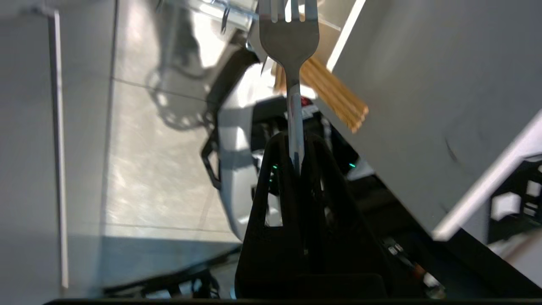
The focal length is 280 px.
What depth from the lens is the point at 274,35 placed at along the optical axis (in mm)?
124

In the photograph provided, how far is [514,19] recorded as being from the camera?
0.547 feet

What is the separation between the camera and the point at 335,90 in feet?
0.98

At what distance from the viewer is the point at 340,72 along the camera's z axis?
324 mm

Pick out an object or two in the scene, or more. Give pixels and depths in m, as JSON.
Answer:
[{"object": "fork", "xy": [290, 37], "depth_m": 0.125}]

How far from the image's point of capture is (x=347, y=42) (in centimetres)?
31.8

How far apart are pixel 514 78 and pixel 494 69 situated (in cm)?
1.3

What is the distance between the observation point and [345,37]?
32.2cm

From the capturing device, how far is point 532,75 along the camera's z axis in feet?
0.51

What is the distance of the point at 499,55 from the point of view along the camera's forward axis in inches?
6.74

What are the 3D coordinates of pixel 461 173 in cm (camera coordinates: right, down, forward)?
(13.2, 1.1, 18.7)

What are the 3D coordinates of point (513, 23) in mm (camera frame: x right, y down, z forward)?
(150, -82, 167)
